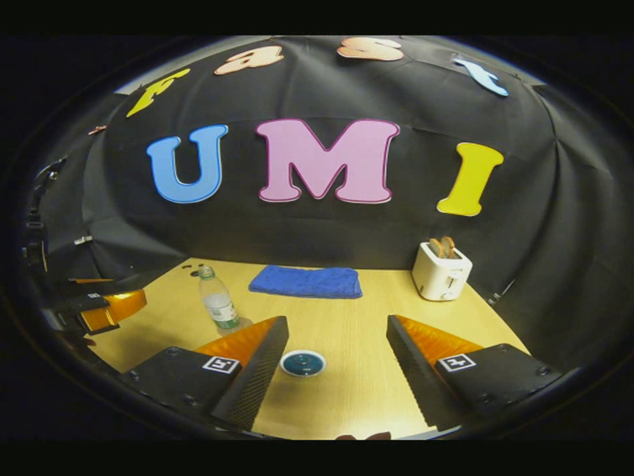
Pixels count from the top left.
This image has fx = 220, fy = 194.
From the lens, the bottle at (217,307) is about 376 millimetres away.
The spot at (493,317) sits 418 millimetres from the camera.
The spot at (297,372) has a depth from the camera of 336 millimetres.
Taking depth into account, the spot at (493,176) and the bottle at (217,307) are 880 millimetres apart.
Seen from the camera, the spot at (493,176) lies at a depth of 486 millimetres.
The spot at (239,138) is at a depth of 559 millimetres.
